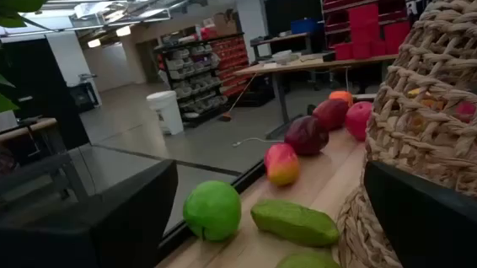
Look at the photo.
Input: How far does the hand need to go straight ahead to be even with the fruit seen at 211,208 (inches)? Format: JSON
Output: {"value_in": 8.1}
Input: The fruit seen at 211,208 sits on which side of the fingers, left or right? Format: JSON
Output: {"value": "left"}
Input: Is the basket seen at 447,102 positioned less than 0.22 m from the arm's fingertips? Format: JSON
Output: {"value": true}
